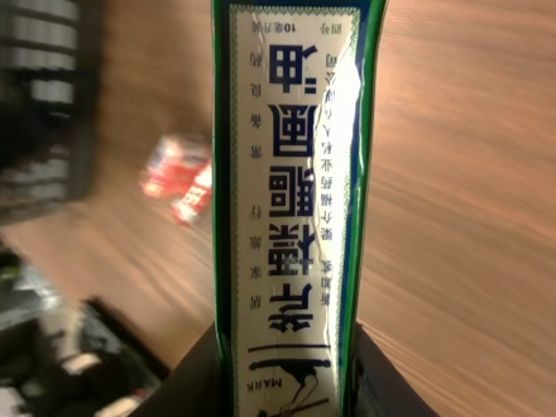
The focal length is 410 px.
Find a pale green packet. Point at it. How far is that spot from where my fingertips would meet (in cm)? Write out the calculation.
Where the fingertips would meet: at (287, 338), depth ≈ 9.5 cm
Pale green packet: at (296, 29), depth ≈ 6.9 cm
Forward = object depth − fingertip depth = 6.9 − 9.5 = -2.6 cm
Right of the fingertips ≈ 0.2 cm
Down from the fingertips ≈ -6.1 cm
Distance = √(forward² + right² + down²) = √((-2.6)² + 0.2² + (-6.1)²) = 6.6 cm
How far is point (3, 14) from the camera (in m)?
0.47
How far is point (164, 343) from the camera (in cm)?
55.2
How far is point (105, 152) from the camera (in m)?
0.58
